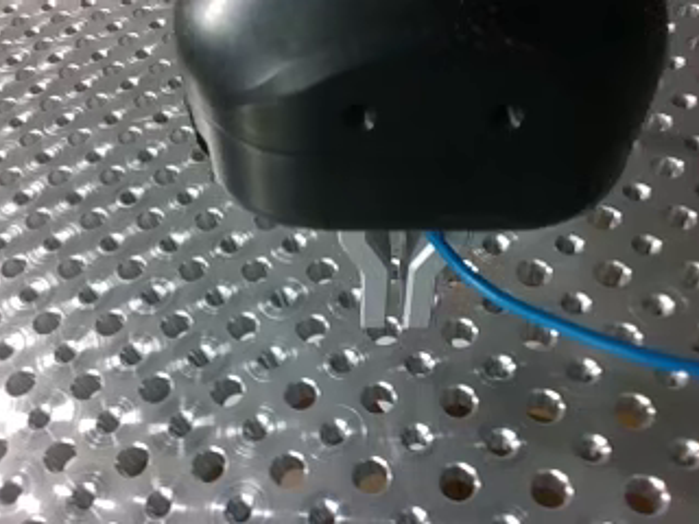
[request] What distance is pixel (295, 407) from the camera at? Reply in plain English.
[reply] Its depth is about 17.3 cm.
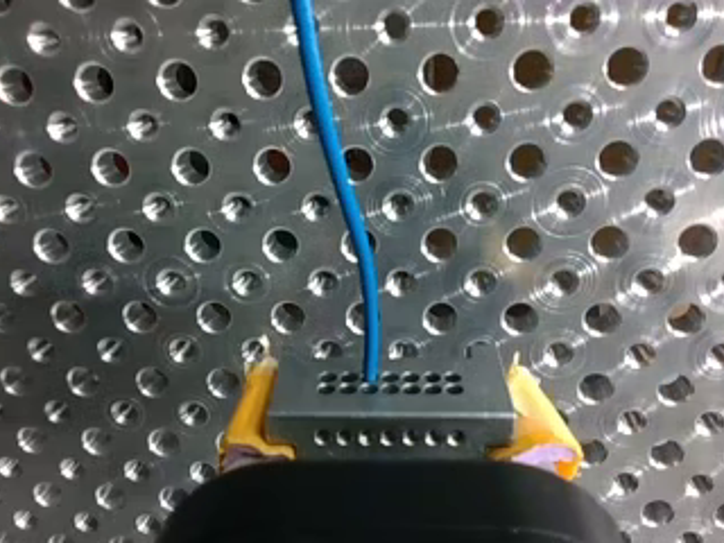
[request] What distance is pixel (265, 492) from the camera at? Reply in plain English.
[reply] Its depth is about 8.4 cm.
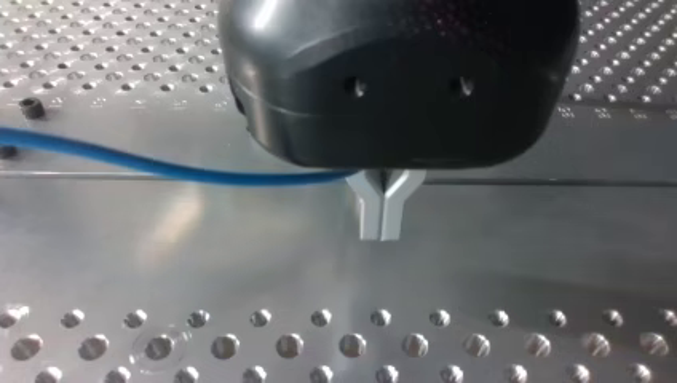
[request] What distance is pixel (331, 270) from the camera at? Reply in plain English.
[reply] Its depth is about 17.6 cm.
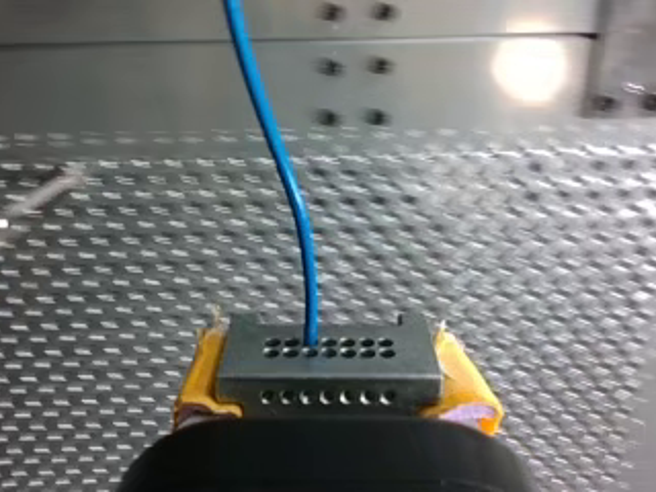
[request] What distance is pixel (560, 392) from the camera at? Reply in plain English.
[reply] Its depth is about 45.7 cm.
